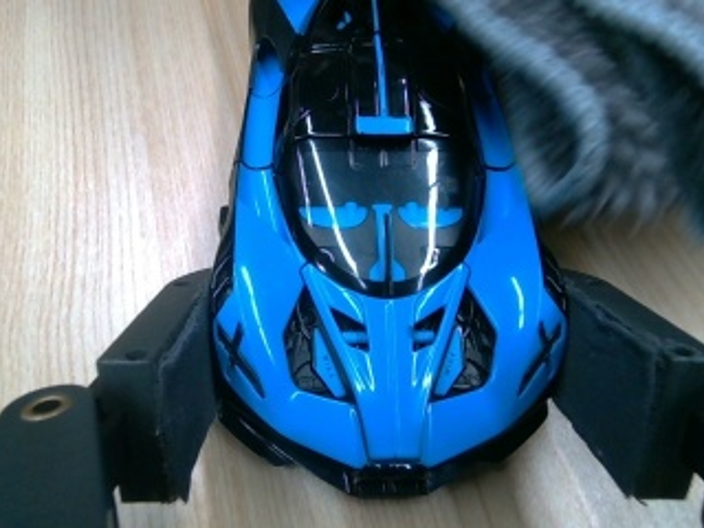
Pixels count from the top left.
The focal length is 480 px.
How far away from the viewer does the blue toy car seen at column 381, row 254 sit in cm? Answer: 8.0
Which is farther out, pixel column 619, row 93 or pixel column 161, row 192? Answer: pixel column 161, row 192
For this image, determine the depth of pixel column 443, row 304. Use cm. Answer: 7.8
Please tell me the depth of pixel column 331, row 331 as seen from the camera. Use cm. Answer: 7.6
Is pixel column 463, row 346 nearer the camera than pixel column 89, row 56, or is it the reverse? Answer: pixel column 463, row 346
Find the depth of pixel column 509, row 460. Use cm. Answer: 10.1
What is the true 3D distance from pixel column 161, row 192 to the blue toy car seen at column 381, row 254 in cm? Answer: 7.9
